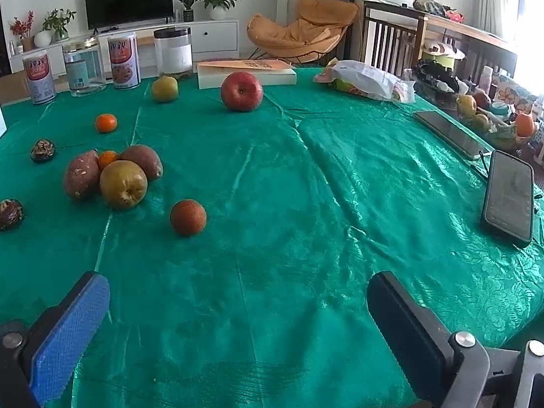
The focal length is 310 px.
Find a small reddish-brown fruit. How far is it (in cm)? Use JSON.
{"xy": [188, 218], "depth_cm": 26.0}
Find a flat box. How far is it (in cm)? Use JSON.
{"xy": [281, 78], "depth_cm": 61.0}
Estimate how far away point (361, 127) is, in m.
0.455
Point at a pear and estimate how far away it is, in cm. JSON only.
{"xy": [123, 184], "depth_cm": 27.9}
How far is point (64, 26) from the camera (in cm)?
240.3
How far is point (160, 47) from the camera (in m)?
0.615
